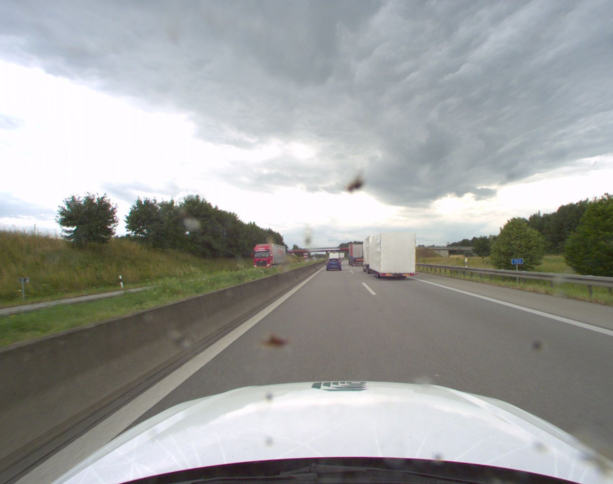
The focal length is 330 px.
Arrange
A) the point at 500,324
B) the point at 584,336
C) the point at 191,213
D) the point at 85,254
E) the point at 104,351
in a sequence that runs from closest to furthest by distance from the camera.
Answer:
the point at 104,351, the point at 584,336, the point at 500,324, the point at 85,254, the point at 191,213

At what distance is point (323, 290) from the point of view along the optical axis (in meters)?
14.8

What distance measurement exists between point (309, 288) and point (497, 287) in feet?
28.0

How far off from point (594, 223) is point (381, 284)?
17237mm

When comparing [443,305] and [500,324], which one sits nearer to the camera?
[500,324]

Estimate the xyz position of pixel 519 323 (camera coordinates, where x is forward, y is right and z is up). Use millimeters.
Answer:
(6693, 4609, -1747)

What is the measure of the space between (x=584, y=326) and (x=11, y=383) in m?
8.66

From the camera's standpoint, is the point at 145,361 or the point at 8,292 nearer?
the point at 145,361

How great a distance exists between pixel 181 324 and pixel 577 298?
37.9ft

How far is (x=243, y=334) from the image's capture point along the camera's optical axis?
672 centimetres

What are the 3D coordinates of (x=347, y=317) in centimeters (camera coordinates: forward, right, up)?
(803, 104, -186)

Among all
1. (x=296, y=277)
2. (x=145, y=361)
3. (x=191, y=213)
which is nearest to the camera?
(x=145, y=361)

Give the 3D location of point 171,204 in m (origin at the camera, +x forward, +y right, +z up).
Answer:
(50.01, -19.25, 5.26)

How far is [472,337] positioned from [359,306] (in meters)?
4.46

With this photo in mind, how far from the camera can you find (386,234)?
19.3 metres

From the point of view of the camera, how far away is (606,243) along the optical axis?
66.3 ft

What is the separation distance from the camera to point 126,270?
33.6m

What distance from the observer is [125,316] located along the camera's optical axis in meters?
4.49

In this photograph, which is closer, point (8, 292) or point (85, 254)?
point (8, 292)

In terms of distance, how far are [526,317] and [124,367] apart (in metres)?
8.01

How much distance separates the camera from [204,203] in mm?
59771

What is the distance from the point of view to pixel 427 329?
21.0ft

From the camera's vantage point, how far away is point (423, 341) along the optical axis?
5.52 meters
